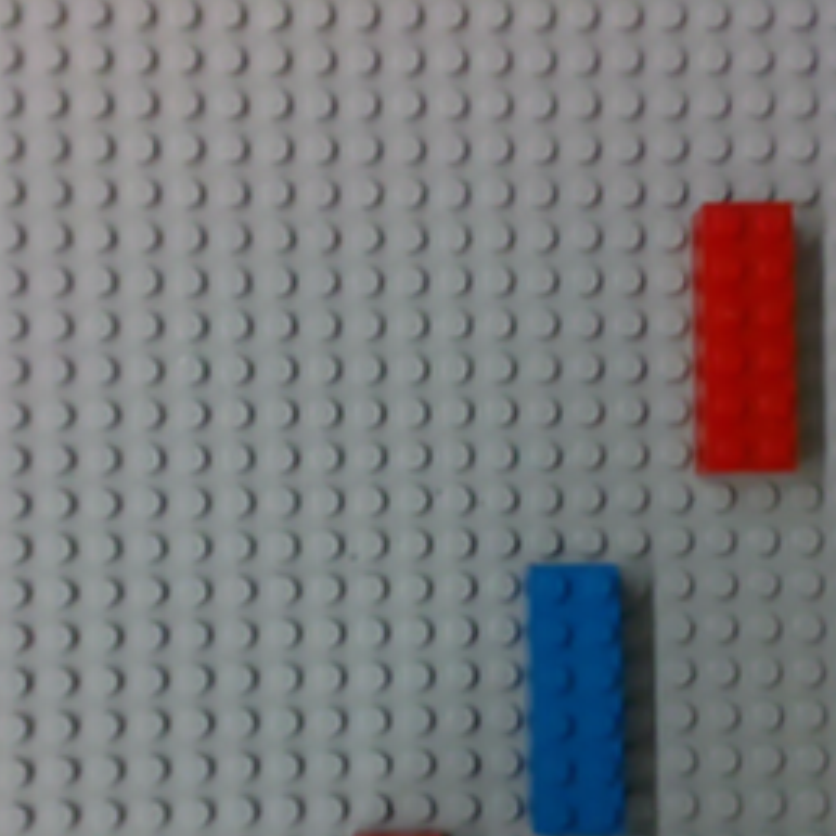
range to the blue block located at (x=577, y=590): 25.6 cm
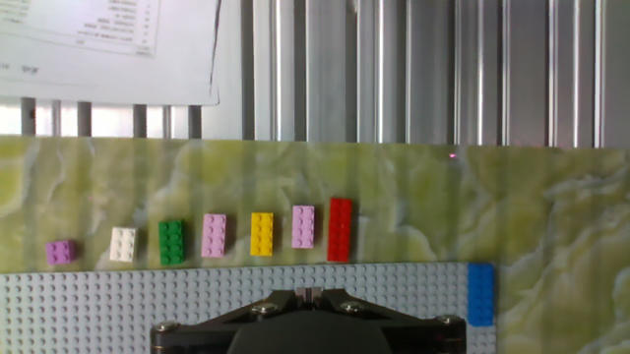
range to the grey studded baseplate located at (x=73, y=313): 29.8 cm
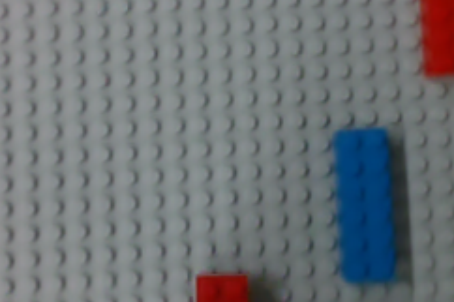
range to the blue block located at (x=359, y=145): 26.8 cm
